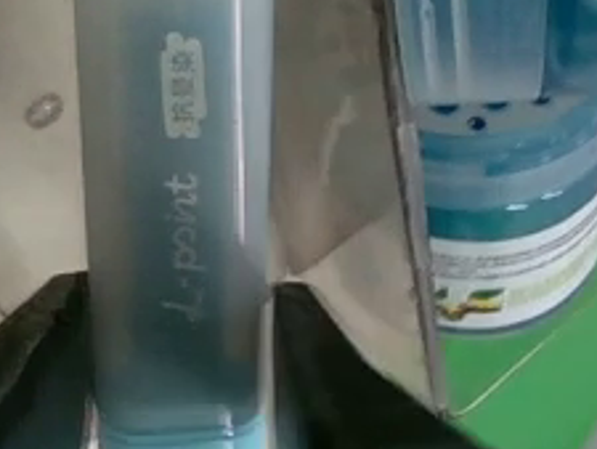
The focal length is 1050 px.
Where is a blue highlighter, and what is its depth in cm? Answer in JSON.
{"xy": [173, 322], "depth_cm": 13.2}
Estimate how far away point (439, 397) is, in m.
0.25
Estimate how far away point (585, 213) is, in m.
0.22
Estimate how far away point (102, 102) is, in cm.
12.1
